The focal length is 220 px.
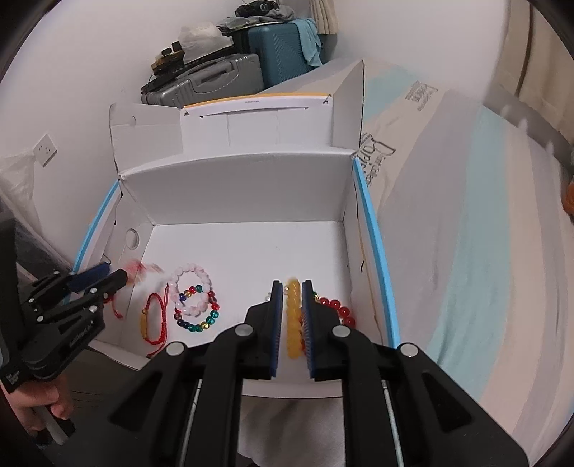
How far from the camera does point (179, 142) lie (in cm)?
42.8

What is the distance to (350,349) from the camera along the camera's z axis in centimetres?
6.5

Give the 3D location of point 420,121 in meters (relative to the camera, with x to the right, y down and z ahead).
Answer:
(0.391, -0.344, 0.532)

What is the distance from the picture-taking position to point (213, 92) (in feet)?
2.026

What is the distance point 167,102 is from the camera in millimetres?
513

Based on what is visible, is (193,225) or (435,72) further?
(435,72)

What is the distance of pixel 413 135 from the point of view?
48.3 cm

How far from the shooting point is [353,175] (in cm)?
24.0

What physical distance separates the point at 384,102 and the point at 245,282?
0.696 meters

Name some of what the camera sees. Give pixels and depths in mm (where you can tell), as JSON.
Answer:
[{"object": "red-and-gold cord bracelet", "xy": [153, 320]}, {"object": "pink bead bracelet", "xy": [190, 284]}, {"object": "yellow bead bracelet", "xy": [294, 323]}, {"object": "striped bed cover", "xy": [466, 252], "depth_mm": 283}]

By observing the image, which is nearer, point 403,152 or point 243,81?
point 403,152

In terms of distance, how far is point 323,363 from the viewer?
63 millimetres

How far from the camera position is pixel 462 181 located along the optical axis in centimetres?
38.0

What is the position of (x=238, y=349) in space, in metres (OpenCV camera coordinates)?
(-0.019, 0.039, 0.065)

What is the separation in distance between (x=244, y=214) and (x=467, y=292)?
358 millimetres

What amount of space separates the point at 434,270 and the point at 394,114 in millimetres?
512

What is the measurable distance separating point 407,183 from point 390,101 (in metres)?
0.430

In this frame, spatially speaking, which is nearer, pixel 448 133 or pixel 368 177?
pixel 368 177
